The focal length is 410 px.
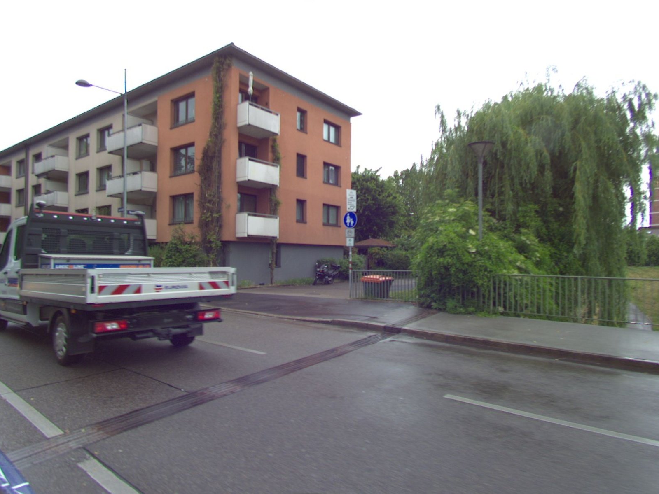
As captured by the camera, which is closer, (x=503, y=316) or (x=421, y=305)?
(x=503, y=316)

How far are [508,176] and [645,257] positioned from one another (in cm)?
465

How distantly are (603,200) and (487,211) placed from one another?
3.62m

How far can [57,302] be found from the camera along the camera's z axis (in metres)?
5.22

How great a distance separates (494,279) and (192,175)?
17.3 m

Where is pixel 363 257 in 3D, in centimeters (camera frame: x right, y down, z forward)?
(284, 89, 3554)

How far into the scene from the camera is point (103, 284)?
4336 millimetres

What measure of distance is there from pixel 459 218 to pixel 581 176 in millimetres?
4403

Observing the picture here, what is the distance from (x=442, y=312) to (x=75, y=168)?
103 ft

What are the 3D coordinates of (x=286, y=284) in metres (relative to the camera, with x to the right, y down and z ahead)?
(-2.46, 2.05, 23.11)

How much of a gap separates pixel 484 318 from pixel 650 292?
3.24 m

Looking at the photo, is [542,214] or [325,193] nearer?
[542,214]

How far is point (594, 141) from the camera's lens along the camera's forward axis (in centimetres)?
1294

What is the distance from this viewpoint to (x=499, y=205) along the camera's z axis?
13.3 m

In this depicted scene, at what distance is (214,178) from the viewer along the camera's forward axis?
21.0 metres

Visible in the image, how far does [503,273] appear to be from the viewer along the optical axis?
33.5 ft

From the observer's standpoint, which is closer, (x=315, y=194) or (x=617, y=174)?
(x=617, y=174)

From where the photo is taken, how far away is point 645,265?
1289 centimetres

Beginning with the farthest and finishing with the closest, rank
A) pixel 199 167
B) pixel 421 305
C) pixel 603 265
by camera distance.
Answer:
pixel 199 167 → pixel 603 265 → pixel 421 305

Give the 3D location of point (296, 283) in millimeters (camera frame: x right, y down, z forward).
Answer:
(-1932, 2025, 23565)

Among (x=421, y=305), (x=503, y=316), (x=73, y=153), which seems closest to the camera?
(x=503, y=316)

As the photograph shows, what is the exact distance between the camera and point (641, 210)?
12.9m

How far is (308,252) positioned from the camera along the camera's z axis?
26267 millimetres
